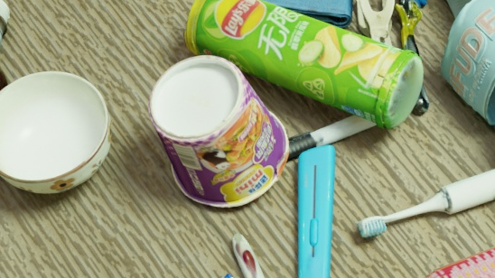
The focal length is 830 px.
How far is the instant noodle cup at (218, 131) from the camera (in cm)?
71.6
